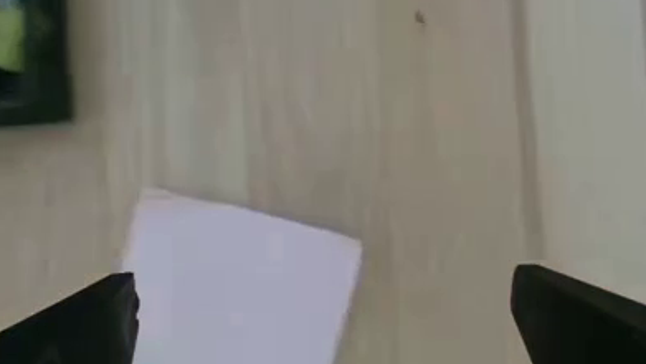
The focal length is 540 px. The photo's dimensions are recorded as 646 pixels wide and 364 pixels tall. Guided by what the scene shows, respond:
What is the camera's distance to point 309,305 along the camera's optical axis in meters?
0.18

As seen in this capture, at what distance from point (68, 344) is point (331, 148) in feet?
0.39

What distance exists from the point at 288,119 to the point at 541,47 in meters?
0.09

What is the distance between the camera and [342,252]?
7.02 inches

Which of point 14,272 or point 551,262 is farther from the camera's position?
point 551,262

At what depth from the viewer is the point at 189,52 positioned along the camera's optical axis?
17.7 cm

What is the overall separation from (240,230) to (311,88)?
0.174 ft

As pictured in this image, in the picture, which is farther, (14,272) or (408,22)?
(408,22)

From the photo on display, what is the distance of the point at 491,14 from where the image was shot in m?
0.19

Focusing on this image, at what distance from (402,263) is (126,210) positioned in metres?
0.09

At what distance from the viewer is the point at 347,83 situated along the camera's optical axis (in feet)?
0.60

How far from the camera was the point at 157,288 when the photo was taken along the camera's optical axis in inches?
6.66

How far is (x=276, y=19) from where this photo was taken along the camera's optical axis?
18.1 centimetres

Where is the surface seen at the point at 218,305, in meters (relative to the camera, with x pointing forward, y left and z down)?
(0.171, 0.034, 0.040)

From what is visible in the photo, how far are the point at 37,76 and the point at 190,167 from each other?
0.176 ft

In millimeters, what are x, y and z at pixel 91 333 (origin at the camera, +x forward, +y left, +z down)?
(82, 37, 24)

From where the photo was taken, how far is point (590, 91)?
0.19 metres

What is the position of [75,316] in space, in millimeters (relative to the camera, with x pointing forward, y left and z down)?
(80, 39, 21)

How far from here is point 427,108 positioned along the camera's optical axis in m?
0.18

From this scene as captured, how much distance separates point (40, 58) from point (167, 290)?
81 mm
